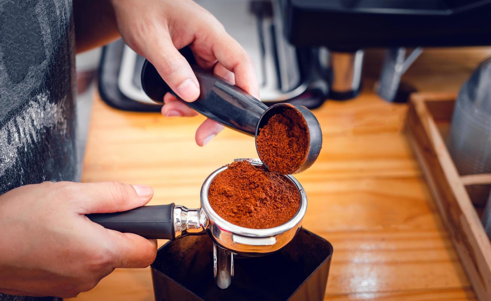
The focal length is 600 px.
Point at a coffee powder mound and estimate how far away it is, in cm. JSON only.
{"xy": [253, 196], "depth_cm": 37.7}
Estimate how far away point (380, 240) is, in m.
0.497
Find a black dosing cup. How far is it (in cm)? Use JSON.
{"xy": [233, 107], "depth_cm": 42.1}
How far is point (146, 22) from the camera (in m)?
0.472
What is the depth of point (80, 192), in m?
0.371
